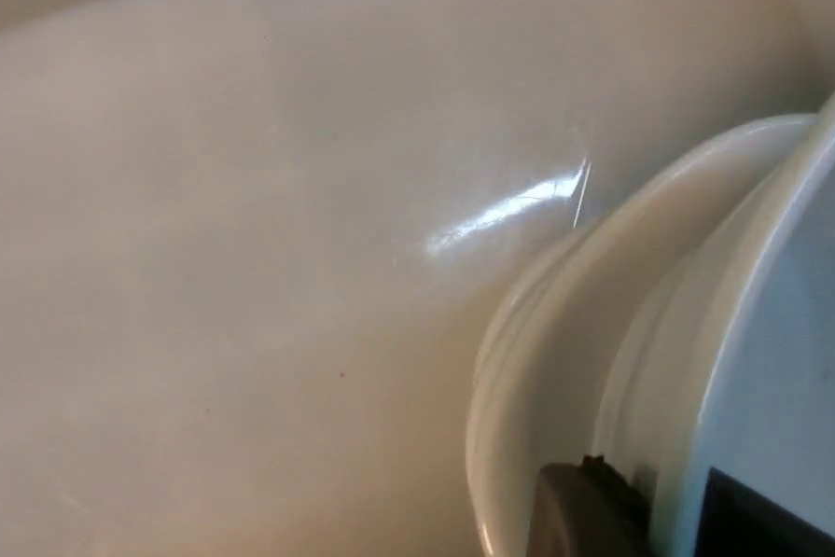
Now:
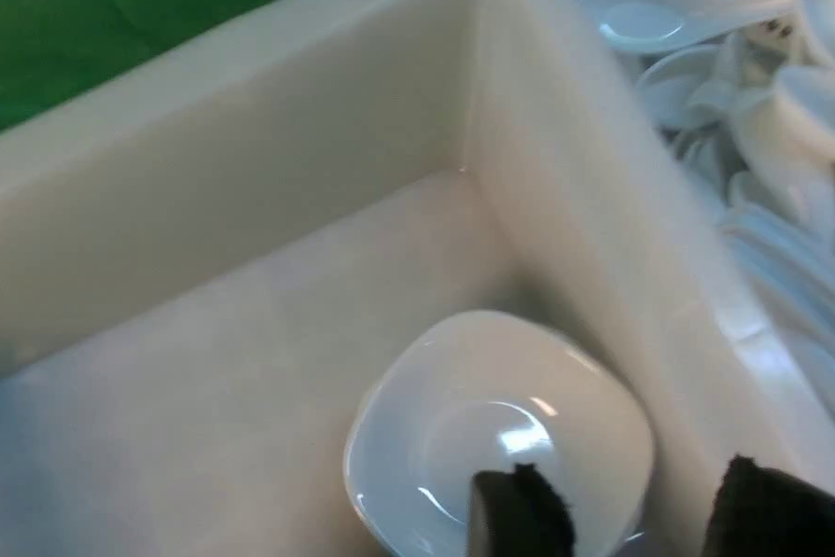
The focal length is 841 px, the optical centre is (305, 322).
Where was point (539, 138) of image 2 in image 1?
out of view
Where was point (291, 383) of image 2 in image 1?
[275, 249]
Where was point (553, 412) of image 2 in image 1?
out of view
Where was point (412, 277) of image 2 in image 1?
[555, 41]
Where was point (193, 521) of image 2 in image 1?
[43, 527]
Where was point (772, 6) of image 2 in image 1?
out of view
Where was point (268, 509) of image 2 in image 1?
[209, 515]
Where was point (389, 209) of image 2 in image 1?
out of view
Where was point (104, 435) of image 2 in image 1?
out of view
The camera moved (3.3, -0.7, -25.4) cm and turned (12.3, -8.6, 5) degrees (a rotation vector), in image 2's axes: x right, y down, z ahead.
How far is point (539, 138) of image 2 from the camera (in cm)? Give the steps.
In image 1: out of view, so can't triangulate
Depth ≈ 38.1 cm
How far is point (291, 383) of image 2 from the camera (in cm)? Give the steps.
In image 1: (275, 249)
Lens distortion: small
With the camera's turn undone = (275, 249) rotated by (-12.3, 8.6, -5) degrees = (404, 428)
Shift in x = 404 - 291 = 113 px
Pixels from centre = 404 - 305 = 99 px
Depth = (focal length × move right - pixels from centre × move ahead) / shift = (841 × 3.3 - 99 × (-25.4)) / 113 = (2775.3 - (-2514.6)) / 113 = 5289.9 / 113 = 46.8 cm
